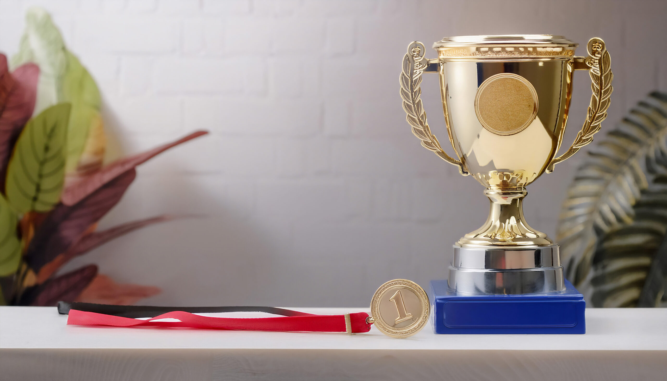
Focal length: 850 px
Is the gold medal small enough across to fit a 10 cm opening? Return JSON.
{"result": true}
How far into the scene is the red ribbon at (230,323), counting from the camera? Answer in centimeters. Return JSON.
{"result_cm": 73.5}
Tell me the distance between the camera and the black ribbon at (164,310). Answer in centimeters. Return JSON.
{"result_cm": 77.8}
